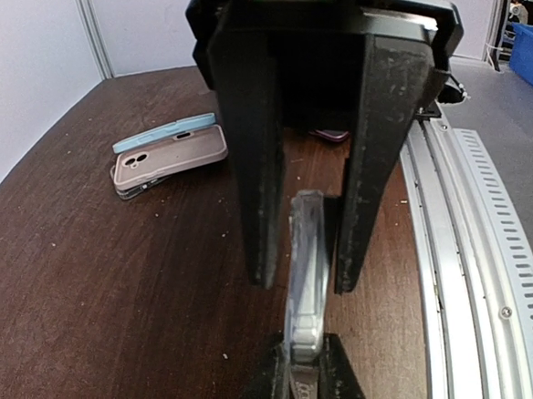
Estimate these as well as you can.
What is the Euclidean distance from the gripper fingertips to the light blue case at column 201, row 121?
roughly 14.2 inches

What is the Euclidean distance from the gripper fingertips to the phone at column 193, row 148?
roughly 13.1 inches

